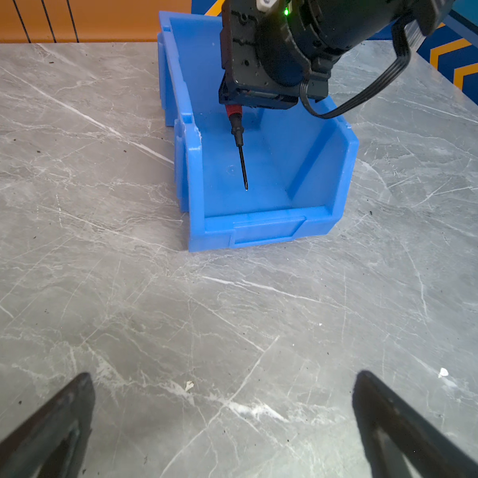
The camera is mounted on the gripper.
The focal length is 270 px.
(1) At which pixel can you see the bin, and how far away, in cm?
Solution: (266, 234), 26 cm
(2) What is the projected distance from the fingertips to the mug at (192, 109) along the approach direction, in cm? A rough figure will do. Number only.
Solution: mug not visible
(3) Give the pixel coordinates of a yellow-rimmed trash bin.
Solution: can't see any yellow-rimmed trash bin
